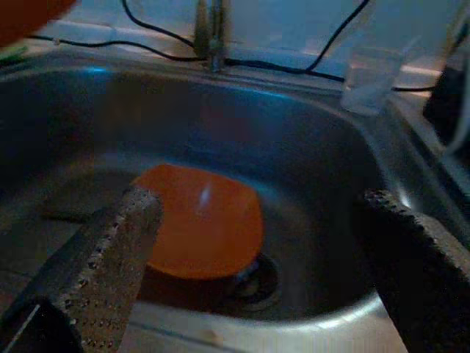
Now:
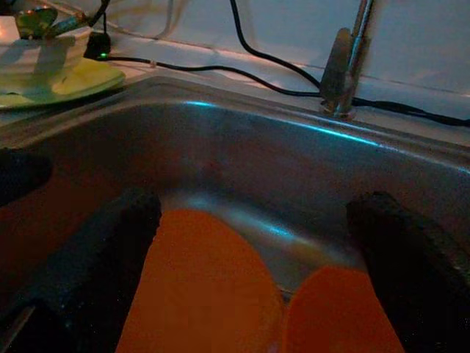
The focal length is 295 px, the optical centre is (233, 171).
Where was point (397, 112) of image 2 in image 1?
[260, 67]
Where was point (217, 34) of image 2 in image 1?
[111, 12]
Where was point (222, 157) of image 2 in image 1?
[128, 114]
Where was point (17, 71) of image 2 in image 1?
out of view
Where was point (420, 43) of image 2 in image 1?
[266, 14]
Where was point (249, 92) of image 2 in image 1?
[145, 60]
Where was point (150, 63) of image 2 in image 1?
[53, 40]
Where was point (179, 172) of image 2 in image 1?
[92, 132]
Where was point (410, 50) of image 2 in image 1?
[260, 19]
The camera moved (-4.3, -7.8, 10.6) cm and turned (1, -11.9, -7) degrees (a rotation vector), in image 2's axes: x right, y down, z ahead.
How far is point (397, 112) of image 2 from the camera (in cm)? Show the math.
Same point in image 1: (260, 67)
Lens distortion: small
Corrected for the turn = (260, 67) rotated by (-1, 11.9, 7) degrees = (336, 76)
Shift in x = 336 - 397 = -61 px
Pixels from centre = 336 - 233 = 103 px
Depth = (focal length × move right - pixels from centre × move ahead) / shift = (295 × (-4.3) - 103 × 10.6) / (-61) = (-1268.5 - 1091.8) / (-61) = -2360.3 / (-61) = 38.7 cm
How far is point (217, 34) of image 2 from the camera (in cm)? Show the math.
Same point in image 1: (111, 12)
Lens distortion: small
Corrected for the turn = (111, 12) rotated by (-1, 11.9, 7) degrees = (197, 18)
Shift in x = 197 - 217 = -20 px
Pixels from centre = 197 - 233 = -36 px
Depth = (focal length × move right - pixels from centre × move ahead) / shift = (295 × (-4.3) - (-36) × 10.6) / (-20) = (-1268.5 - (-381.6)) / (-20) = -886.9 / (-20) = 44.3 cm
